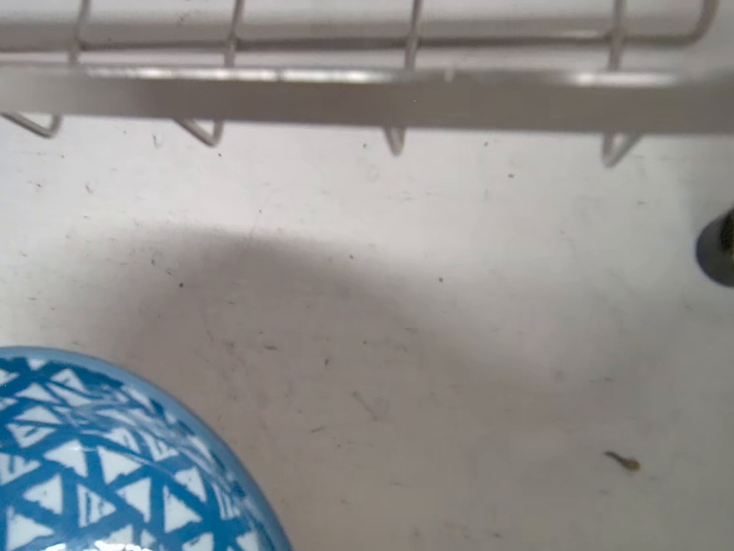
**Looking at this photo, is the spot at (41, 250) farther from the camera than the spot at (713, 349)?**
yes

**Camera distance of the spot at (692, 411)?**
13.4 cm

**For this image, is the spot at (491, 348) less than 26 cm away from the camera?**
yes

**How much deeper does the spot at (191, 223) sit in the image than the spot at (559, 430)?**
2.0 cm

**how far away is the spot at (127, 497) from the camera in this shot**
12.0 cm

